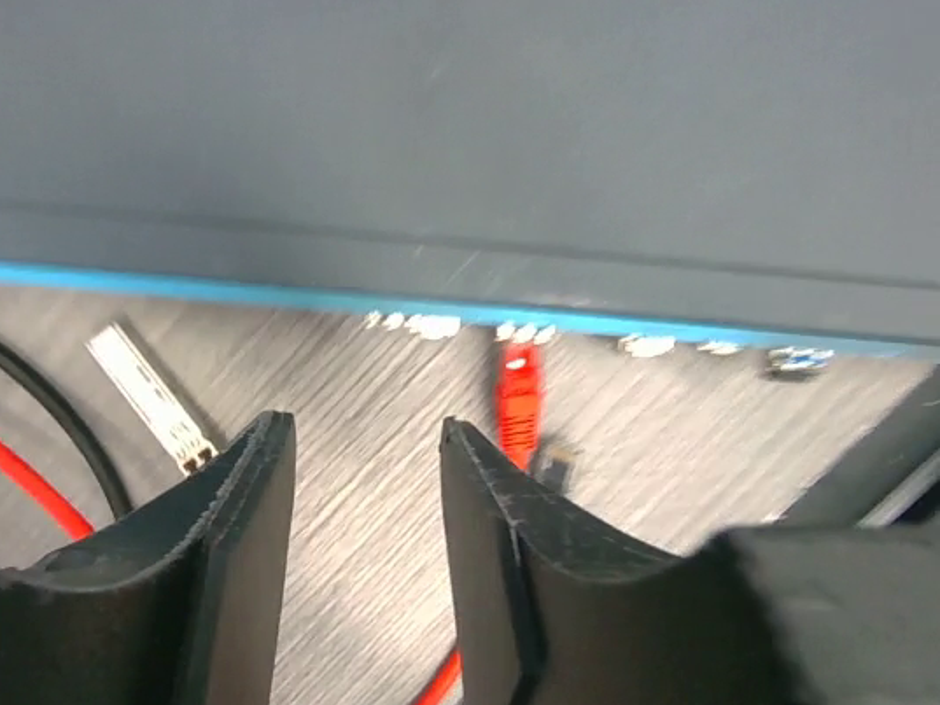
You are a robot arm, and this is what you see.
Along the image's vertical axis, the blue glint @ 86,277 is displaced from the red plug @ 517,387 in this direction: up.
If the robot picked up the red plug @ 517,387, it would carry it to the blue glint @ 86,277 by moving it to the left in the frame.
